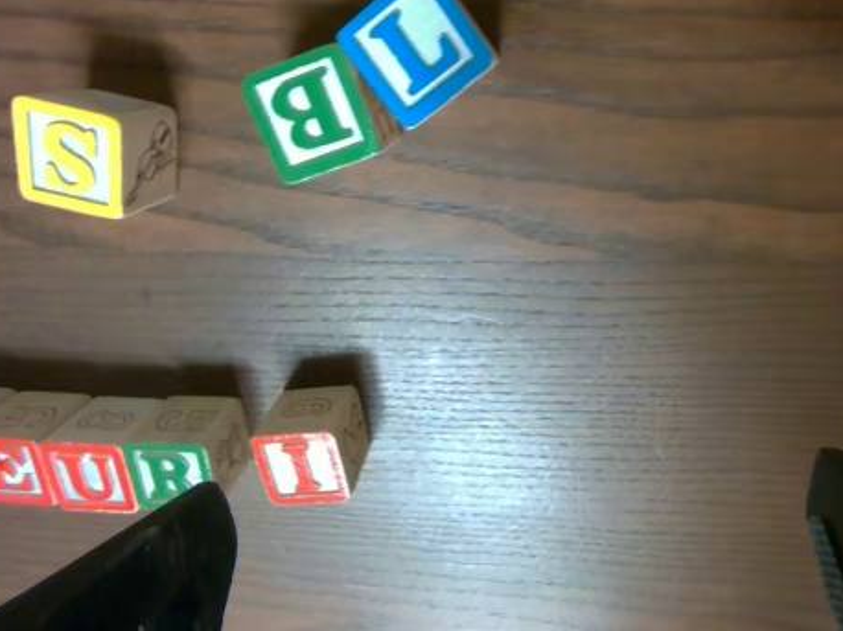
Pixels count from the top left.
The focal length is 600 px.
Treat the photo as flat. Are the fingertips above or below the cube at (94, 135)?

below

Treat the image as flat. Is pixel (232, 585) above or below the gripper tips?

below

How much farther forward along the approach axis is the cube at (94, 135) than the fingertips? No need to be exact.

0.09 meters

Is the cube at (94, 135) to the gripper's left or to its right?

left

